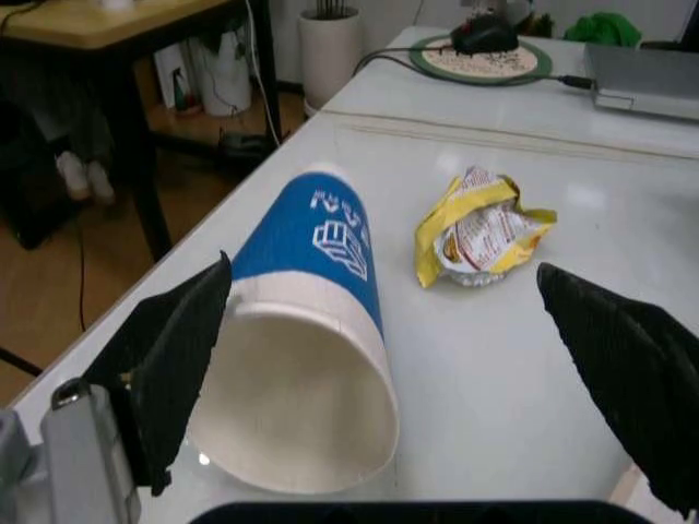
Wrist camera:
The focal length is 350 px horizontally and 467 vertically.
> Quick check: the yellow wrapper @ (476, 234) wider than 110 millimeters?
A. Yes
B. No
B
